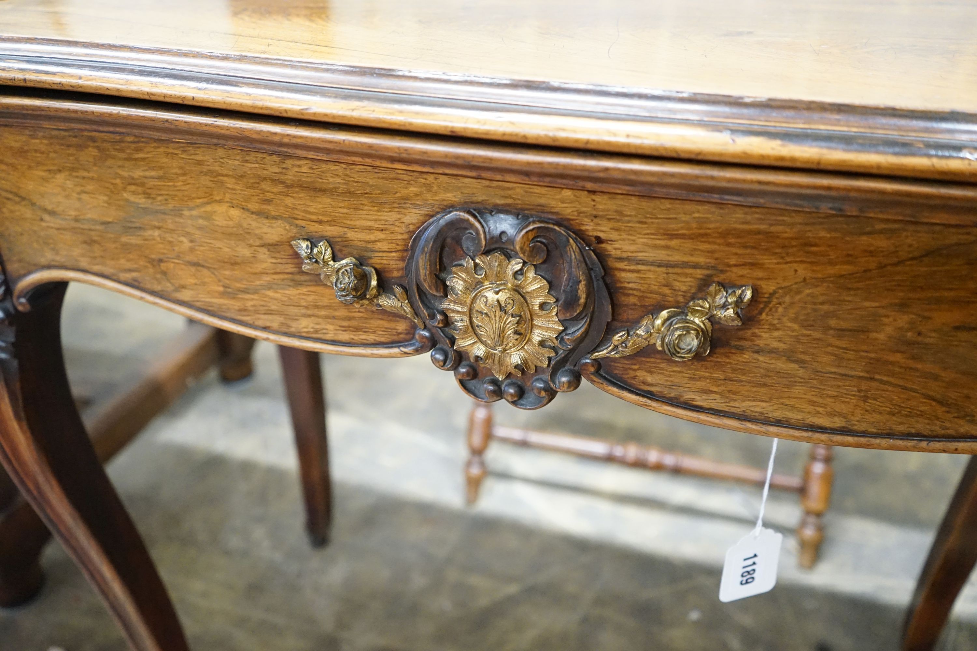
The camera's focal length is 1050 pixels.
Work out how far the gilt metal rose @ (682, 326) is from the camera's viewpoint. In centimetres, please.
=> Maybe 66.9 centimeters.
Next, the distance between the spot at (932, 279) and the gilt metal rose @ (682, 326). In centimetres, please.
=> Roughly 15.0 centimeters.
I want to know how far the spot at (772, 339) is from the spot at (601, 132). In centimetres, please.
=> Roughly 17.6 centimeters in a straight line.
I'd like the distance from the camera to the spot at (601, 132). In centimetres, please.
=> Its depth is about 61.3 centimeters.
